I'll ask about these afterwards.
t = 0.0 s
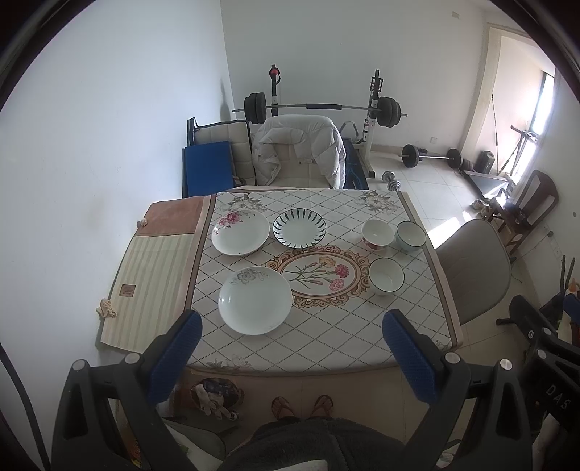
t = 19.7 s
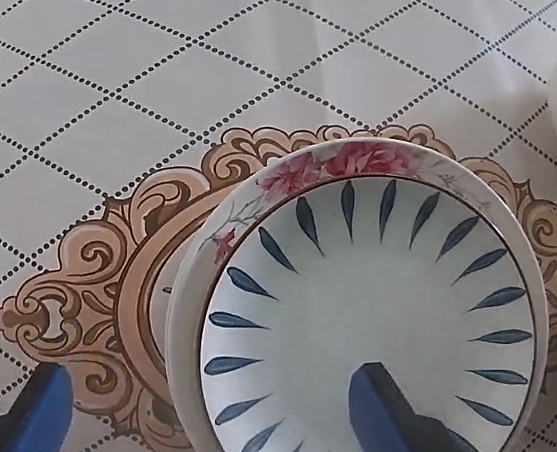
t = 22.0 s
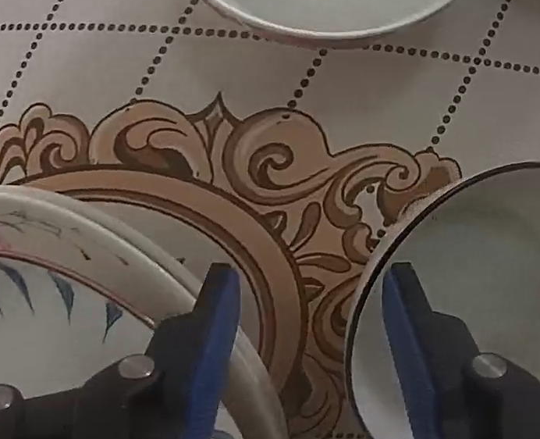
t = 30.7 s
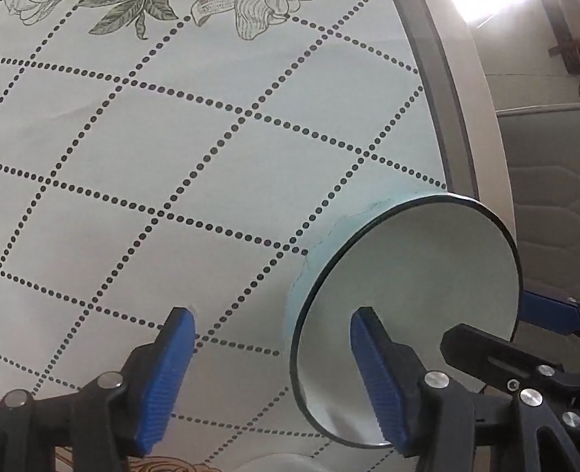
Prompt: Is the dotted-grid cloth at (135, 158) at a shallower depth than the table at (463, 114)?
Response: Yes

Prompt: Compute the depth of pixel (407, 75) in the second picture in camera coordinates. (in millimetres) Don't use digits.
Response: Three hundred one millimetres

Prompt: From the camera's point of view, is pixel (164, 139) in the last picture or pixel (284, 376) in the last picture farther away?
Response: Pixel (284, 376) in the last picture

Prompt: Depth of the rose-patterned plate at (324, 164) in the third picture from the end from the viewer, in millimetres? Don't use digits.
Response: Two hundred forty millimetres

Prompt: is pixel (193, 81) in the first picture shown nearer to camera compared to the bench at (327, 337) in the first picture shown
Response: No

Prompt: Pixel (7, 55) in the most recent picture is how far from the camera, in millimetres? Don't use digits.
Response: One hundred fourteen millimetres

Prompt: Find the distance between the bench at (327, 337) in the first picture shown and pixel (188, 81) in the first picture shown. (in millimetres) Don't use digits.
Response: One thousand five hundred ninety-seven millimetres

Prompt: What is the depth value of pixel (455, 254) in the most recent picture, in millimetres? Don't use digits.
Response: One hundred thirty-four millimetres

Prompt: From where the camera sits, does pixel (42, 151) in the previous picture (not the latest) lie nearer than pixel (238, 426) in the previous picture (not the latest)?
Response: No

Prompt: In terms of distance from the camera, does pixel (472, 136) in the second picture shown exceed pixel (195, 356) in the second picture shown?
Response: Yes

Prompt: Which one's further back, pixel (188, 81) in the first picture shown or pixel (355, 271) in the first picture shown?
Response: Pixel (188, 81) in the first picture shown

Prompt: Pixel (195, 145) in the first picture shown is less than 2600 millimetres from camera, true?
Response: Yes

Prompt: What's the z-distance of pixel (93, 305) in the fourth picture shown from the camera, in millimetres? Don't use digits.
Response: One hundred forty-nine millimetres

